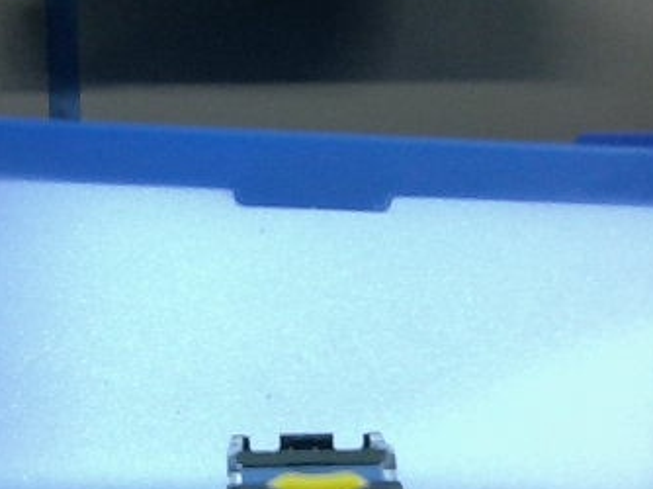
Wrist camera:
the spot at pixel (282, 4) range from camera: 30.4cm
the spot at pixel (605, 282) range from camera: 29.7cm
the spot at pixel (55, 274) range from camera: 27.2cm
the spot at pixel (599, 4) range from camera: 32.0cm
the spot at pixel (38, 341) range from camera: 27.3cm
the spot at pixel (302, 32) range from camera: 30.6cm
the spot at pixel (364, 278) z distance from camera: 28.6cm
